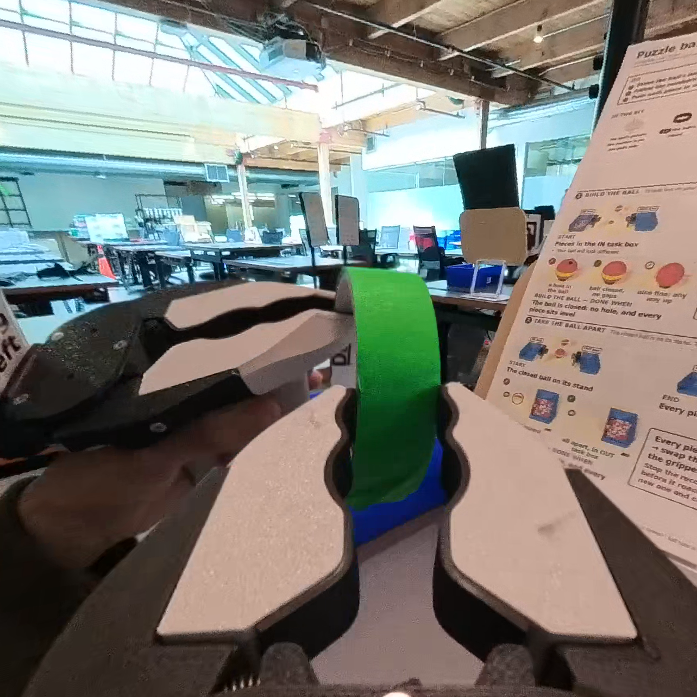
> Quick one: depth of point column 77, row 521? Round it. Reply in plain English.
In this image, the depth of point column 77, row 521 is roughly 21 centimeters.
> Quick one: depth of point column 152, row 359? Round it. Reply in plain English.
In this image, the depth of point column 152, row 359 is roughly 21 centimeters.
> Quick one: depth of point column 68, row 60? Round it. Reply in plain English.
In this image, the depth of point column 68, row 60 is roughly 570 centimeters.
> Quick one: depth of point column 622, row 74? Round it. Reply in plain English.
In this image, the depth of point column 622, row 74 is roughly 44 centimeters.
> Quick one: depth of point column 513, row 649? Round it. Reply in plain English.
In this image, the depth of point column 513, row 649 is roughly 5 centimeters.
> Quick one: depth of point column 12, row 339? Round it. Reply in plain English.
In this image, the depth of point column 12, row 339 is roughly 21 centimeters.
